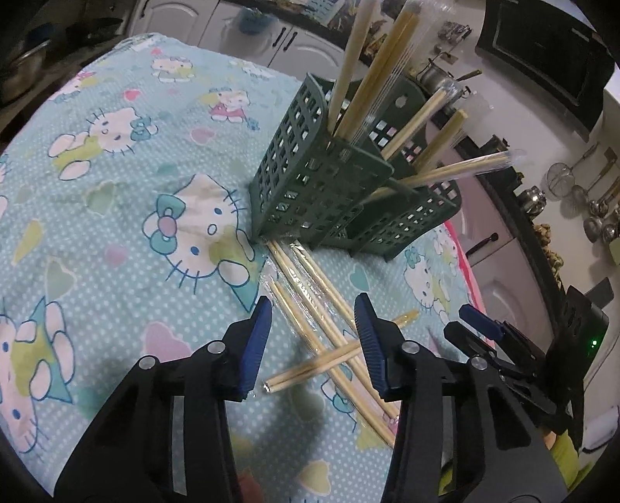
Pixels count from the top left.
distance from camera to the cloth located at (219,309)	144 millimeters
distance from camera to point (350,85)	157 millimeters
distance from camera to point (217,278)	154 millimeters
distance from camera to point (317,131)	119 millimeters
